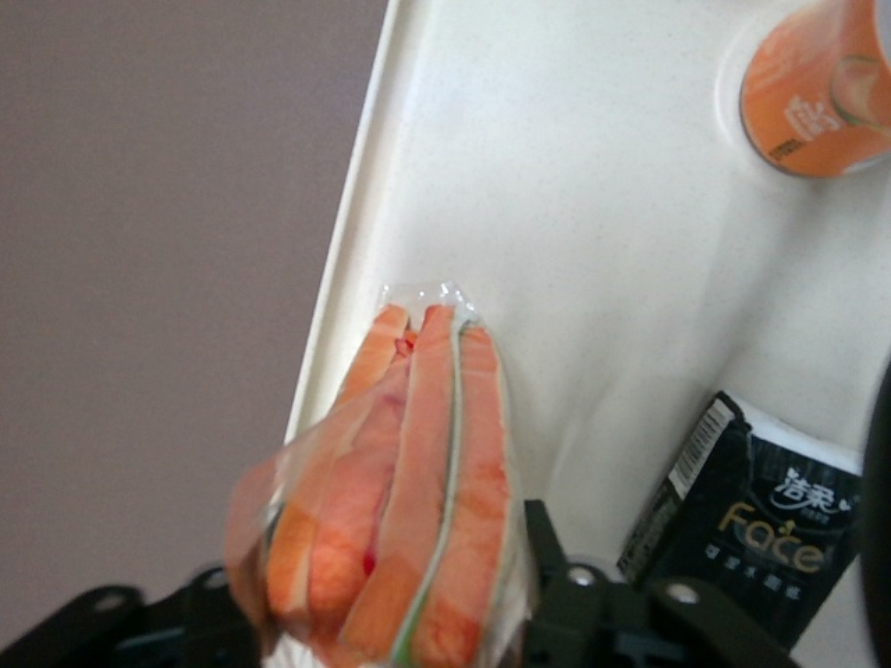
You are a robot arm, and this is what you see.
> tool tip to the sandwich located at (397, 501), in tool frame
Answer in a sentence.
The end effector reaches the sandwich located at (397, 501) with its fingertips after moving 0.1 cm to the left, 2.4 cm up and 4.2 cm back.
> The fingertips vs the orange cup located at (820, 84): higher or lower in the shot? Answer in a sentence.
In the shot, the fingertips appear lower than the orange cup located at (820, 84).
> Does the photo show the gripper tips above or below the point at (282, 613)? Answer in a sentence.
The gripper tips appear above the point at (282, 613) in the photo.
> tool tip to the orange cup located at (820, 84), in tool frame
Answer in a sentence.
The end effector reaches the orange cup located at (820, 84) with its fingertips after moving 9.8 cm to the right, 11.6 cm up and 1.3 cm back.
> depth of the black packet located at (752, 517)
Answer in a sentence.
The z-distance from the camera to the black packet located at (752, 517) is 15.6 cm.
